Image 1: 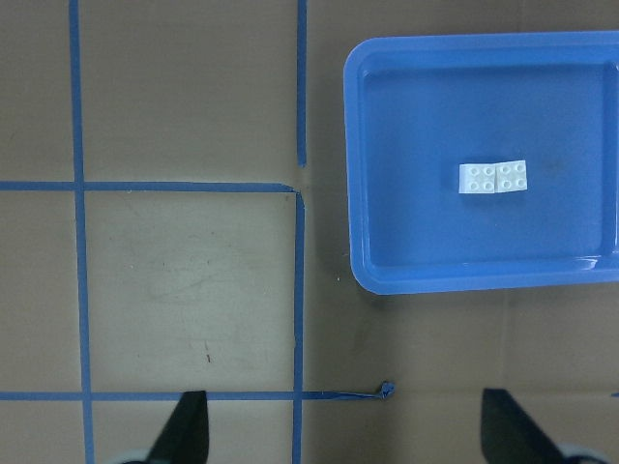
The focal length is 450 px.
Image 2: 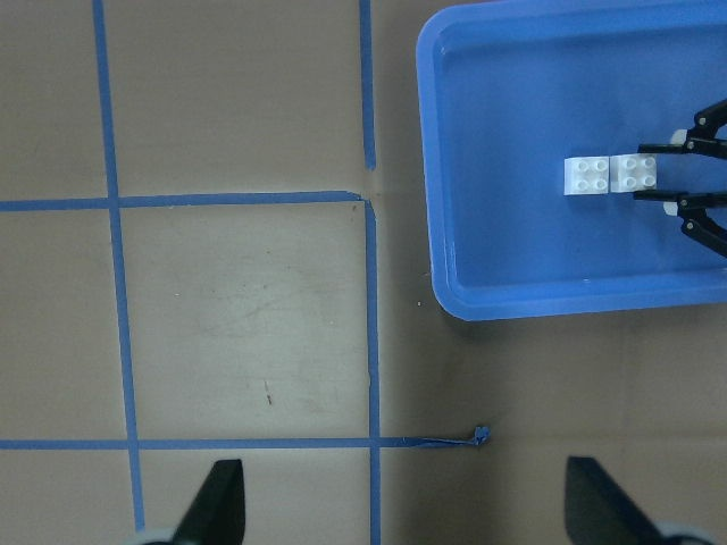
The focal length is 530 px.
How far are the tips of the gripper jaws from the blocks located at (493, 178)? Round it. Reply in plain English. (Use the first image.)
The gap between the jaw tips and the blocks located at (493, 178) is about 39 cm.

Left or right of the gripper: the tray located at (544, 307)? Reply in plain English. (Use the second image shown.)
For alignment with the tray located at (544, 307), the direction of travel is right.

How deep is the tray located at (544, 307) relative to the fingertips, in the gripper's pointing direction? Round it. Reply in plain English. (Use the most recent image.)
The forward offset of the tray located at (544, 307) from the gripper's fingertips along the tool axis is 31 cm.

